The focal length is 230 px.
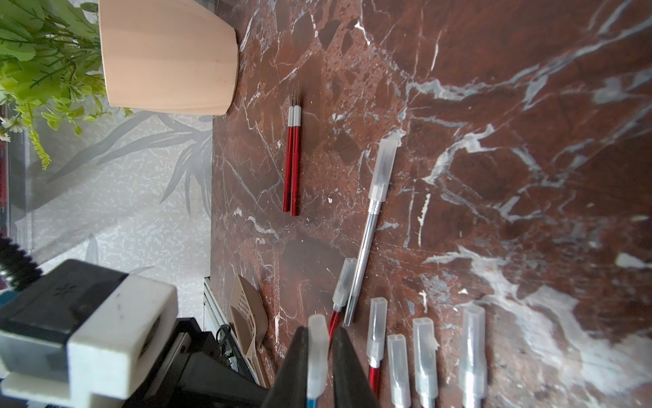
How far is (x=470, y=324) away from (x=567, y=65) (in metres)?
0.12

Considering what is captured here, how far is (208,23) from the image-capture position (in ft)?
1.25

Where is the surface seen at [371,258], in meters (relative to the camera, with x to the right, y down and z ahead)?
(0.042, 0.039, 0.181)

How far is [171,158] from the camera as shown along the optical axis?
596mm

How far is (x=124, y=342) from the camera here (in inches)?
3.11

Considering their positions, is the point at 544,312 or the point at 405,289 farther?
the point at 405,289

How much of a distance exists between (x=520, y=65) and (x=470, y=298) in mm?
111

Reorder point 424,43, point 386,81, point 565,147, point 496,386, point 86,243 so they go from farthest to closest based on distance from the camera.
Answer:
point 86,243 → point 386,81 → point 424,43 → point 496,386 → point 565,147

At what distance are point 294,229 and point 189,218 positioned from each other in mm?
495

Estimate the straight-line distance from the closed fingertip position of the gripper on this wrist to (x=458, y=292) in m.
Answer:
0.09

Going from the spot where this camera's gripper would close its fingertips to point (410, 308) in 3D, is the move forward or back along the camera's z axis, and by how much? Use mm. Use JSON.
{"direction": "forward", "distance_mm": 59}

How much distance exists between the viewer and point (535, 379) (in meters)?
0.10

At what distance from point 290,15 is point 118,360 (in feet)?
1.06

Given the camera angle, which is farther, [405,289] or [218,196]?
[218,196]

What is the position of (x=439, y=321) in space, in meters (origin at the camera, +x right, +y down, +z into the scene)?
(0.074, 0.066, 0.139)

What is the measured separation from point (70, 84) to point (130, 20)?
0.15 metres

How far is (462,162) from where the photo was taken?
0.13 meters

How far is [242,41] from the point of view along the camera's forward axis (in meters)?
0.40

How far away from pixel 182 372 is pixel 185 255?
597 millimetres

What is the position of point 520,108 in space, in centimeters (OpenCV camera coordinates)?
(9.6, -4.3, 10.8)

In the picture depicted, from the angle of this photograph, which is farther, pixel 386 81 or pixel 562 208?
pixel 386 81

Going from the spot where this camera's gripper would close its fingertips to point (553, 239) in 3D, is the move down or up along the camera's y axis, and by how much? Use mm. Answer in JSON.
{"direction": "up", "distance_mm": 37}

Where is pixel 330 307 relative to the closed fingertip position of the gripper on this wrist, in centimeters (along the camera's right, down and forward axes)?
(1.2, 4.1, 12.5)

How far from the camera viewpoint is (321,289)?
0.23 m

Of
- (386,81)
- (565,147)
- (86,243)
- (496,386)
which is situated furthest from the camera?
(86,243)

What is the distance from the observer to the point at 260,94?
0.34 meters

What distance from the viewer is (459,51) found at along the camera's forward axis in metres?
0.13
